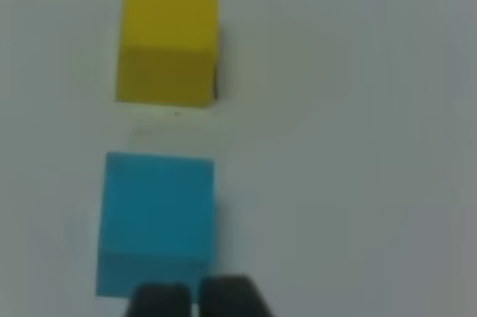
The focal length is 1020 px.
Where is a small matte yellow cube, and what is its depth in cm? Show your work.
Location: (168, 56)
Opposite edges: (122, 36), (217, 44)
Apparent size = sqrt((217 - 122)^2 + (44 - 36)^2) = 95 px
Actual size ≈ 3.8 cm
Distance = focal length * actual size / apparent size = 1020 * 3.8 / 95 = 40.8 cm
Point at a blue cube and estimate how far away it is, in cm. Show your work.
Location: (157, 223)
Opposite edges: (101, 223), (213, 232)
Apparent size = sqrt((213 - 101)^2 + (232 - 223)^2) = 112 px
Actual size ≈ 3.9 cm
Distance = focal length * actual size / apparent size = 1020 * 3.9 / 112 = 35.5 cm
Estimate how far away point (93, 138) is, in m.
0.422
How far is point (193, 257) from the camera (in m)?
0.350
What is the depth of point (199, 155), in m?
0.421
